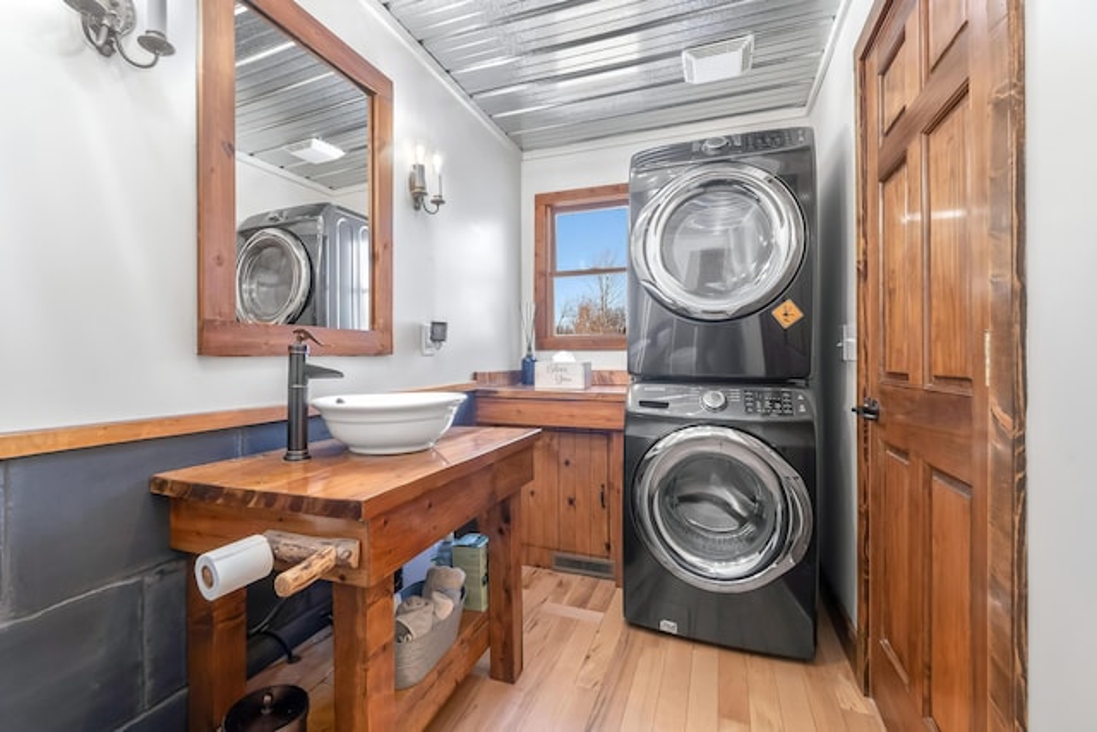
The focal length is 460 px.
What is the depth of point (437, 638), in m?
1.295
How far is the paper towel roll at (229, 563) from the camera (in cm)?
76.7
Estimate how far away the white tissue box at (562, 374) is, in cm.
249.4
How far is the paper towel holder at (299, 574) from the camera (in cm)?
88.3
